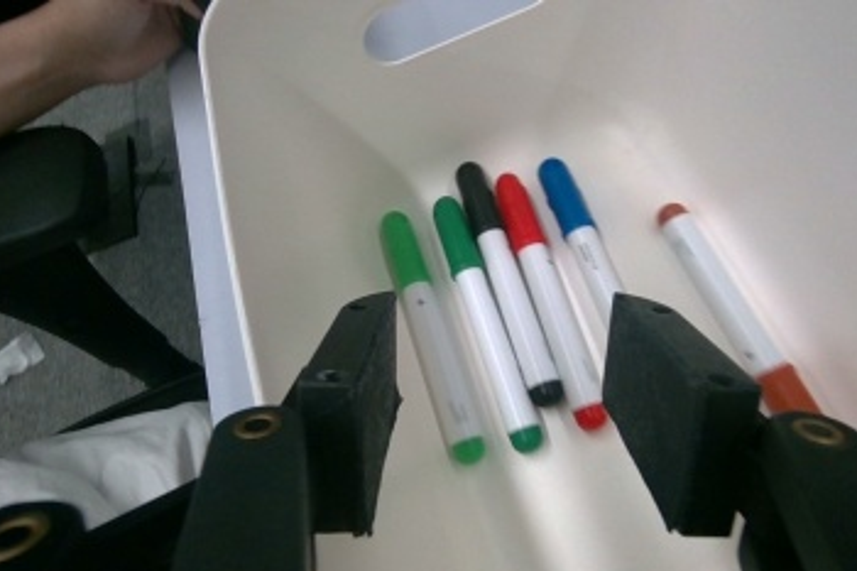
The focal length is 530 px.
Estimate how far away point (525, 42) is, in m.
0.24
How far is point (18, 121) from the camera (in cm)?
33.6
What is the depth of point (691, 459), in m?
0.07
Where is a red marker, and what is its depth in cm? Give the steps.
Position in the image: (527, 241)
Endpoints: (505, 174), (596, 427)
Size in the image = √((596 - 505)² + (427 - 174)²) = 269 px
True size ≈ 13.2 cm
Distance from the camera = focal length · true size / size in the image = 530 · 13.2 / 269 = 26.0 cm
